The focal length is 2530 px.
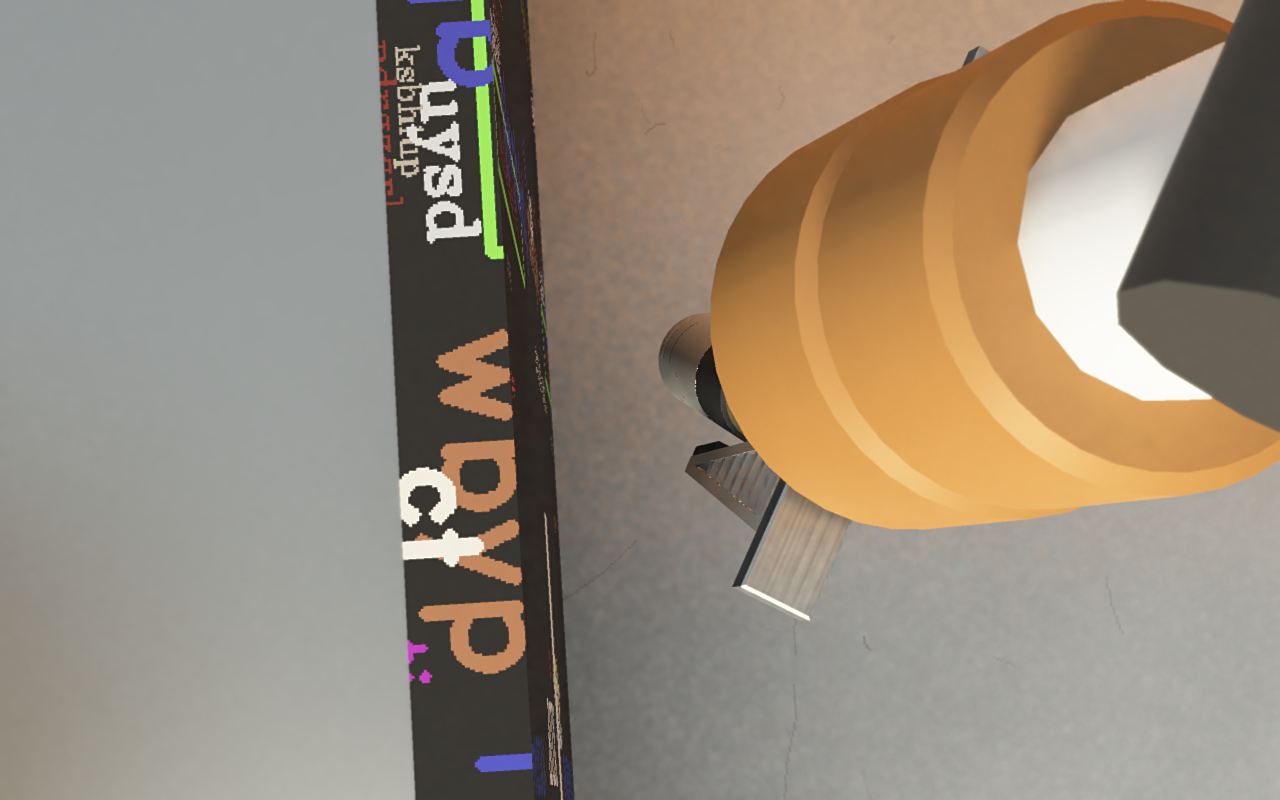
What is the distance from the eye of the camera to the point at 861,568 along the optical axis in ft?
2.29

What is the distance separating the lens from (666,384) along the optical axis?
559 mm

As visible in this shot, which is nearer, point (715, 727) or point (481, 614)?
point (481, 614)

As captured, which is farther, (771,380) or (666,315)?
(666,315)

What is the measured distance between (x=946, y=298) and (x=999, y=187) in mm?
17

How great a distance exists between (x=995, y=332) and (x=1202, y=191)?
75 millimetres

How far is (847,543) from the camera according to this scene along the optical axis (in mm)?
697

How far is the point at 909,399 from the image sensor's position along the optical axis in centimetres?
35.8

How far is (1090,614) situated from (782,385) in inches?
12.55

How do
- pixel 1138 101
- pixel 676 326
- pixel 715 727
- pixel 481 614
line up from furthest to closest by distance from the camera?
1. pixel 715 727
2. pixel 676 326
3. pixel 481 614
4. pixel 1138 101

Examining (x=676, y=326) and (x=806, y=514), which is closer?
(x=806, y=514)

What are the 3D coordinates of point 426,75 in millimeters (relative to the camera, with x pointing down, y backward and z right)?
(-57, -445, -38)

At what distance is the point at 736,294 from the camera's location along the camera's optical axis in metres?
0.41

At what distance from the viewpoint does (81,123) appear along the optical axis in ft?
5.35

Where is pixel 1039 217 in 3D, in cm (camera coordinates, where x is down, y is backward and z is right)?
(-2.4, -33.2, 5.2)

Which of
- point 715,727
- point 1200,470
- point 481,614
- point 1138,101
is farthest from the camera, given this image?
point 715,727

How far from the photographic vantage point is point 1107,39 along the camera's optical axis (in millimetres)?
344

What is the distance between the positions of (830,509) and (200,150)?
1.25m

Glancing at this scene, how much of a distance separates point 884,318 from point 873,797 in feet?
1.16

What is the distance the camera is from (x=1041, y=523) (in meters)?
0.70

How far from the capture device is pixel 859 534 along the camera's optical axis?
0.70 m

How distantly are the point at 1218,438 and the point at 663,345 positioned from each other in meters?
0.23

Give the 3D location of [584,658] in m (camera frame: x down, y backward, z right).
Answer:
(0.071, -0.692, -0.015)
